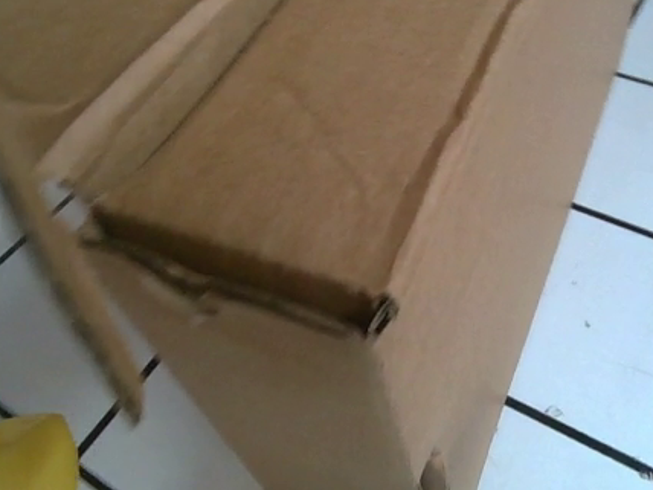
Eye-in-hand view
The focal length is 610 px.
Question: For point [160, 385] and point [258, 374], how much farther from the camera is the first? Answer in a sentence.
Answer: It's 5.8 inches farther away.

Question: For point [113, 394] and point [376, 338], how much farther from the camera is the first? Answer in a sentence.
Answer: It's 6.8 inches farther away.

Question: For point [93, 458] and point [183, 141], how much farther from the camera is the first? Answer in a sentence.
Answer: It's 5.5 inches farther away.

